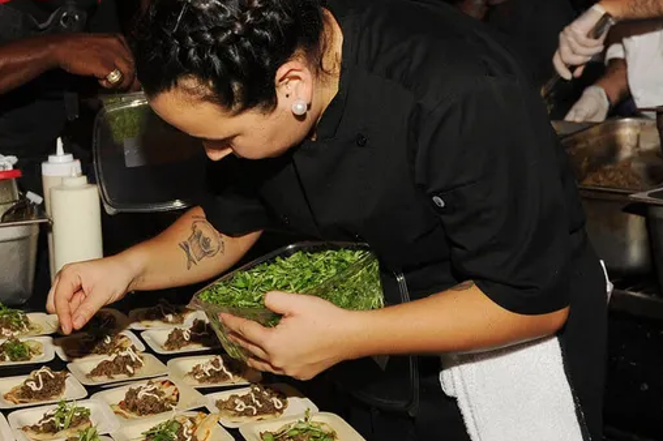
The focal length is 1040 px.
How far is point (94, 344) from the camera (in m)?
2.453
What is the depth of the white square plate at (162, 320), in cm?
261.1
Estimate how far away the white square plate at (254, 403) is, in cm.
207.6
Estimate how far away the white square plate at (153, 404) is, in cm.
211.7
